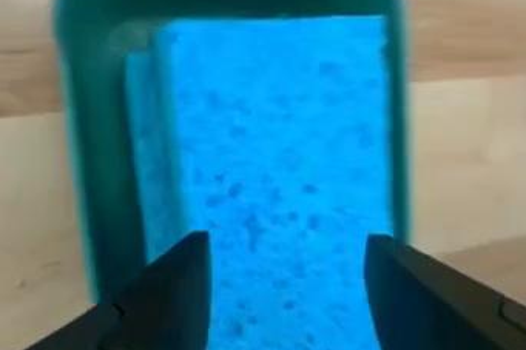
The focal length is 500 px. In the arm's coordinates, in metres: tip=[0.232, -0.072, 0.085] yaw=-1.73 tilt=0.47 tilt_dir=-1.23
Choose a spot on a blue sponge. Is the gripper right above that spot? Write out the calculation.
Blue sponge: at (276, 178)
Going straight down, the gripper lands at: (246, 226)
Offset right in the image ≈ 0.009 m
Offset up in the image ≈ 0.012 m
Image right, in the arm's axes = (cos(yaw), sin(yaw)) = (cos(-1.73), sin(-1.73)) = (-0.159, -0.987)
Image up, in the arm's axes = (-sin(yaw), cos(yaw)) = (0.987, -0.159)
Move = offset right * image right + offset up * image up = 0.009 * (-0.159, -0.987) + 0.012 * (0.987, -0.159) = (0.010, -0.011) m
Target = tip + move = (0.232, -0.072) + (0.010, -0.011) = (0.242, -0.083) m
Distance to move = sqrt(0.010^2 + (-0.011)^2) = 0.015 m
Lined up (within 0.02 m)? 0.015 < 0.02, so yes
